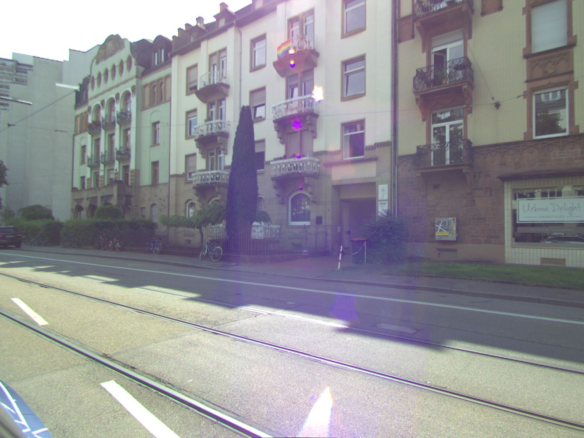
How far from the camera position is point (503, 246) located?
49.9ft

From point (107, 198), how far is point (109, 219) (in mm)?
6308

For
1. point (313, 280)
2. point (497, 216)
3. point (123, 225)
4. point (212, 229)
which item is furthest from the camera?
point (123, 225)

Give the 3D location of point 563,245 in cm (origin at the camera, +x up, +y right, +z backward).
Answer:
(-102, 1053, -1393)

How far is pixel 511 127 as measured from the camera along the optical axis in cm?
1523

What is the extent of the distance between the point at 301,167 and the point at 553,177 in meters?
12.6

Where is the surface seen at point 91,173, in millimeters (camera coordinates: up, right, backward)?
(4723, -21409, -39427)

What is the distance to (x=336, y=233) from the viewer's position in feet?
68.1

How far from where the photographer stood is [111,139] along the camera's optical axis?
37.6 m

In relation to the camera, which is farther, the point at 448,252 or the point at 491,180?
the point at 448,252

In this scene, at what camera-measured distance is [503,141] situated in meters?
15.4

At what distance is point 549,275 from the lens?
1057cm

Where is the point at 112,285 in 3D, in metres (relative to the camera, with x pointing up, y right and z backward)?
(-1.73, -4.81, -9.89)

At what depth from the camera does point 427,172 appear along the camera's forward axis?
16.5m

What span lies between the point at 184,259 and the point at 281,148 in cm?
901

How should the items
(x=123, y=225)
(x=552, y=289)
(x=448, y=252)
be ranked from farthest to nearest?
(x=123, y=225) > (x=448, y=252) > (x=552, y=289)

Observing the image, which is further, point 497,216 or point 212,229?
point 212,229

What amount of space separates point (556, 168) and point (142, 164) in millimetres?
31093

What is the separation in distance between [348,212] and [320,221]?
6.62 ft

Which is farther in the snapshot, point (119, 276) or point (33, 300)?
point (119, 276)

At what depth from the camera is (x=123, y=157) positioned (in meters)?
34.1

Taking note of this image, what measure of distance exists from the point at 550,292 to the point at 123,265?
15913 millimetres

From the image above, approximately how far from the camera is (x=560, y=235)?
16.8 metres
